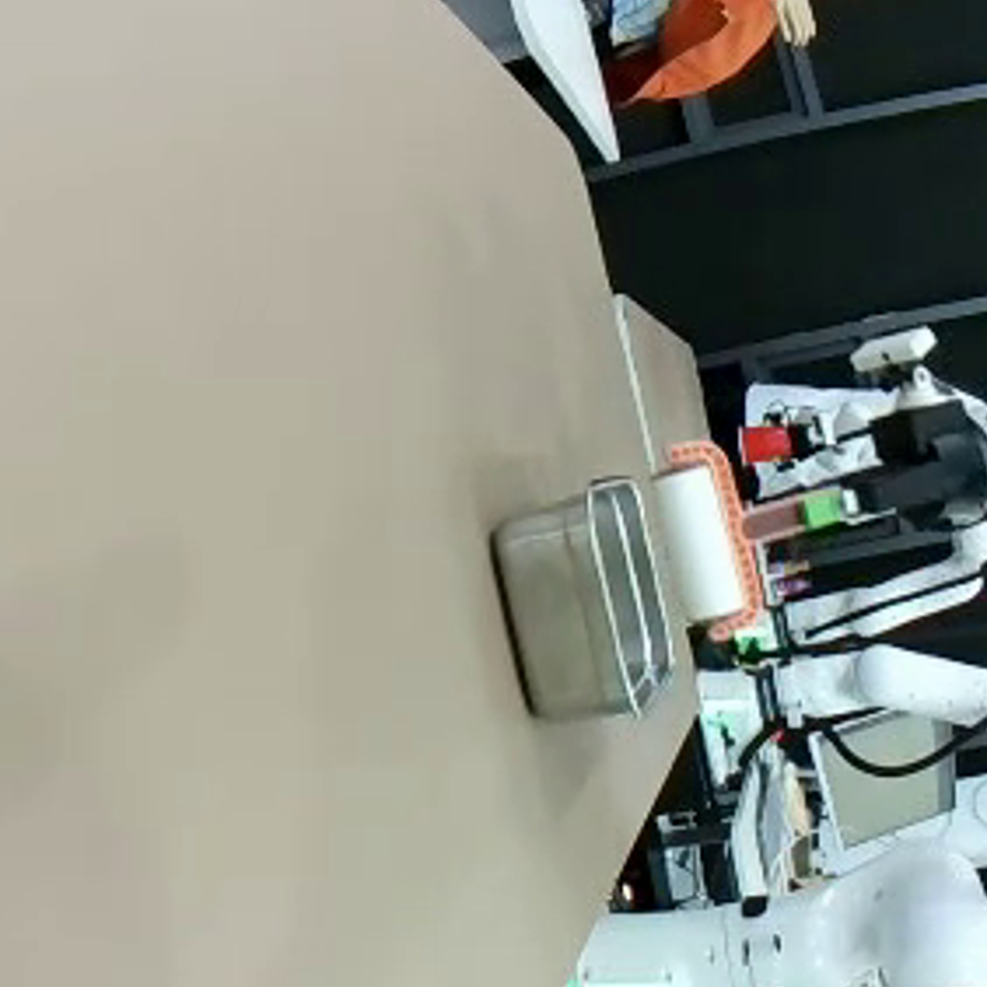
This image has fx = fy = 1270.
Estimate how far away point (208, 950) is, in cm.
32.2
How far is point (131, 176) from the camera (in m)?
0.350
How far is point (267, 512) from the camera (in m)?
0.406
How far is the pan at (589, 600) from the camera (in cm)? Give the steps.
True span: about 10.8 cm
Edges: (560, 506), (612, 716)
Apparent span = sqrt((612 - 560)^2 + (716 - 506)^2) = 216 px
Depth = focal length * true span / apparent span = 1270 * 10.8 / 216 = 63.5 cm
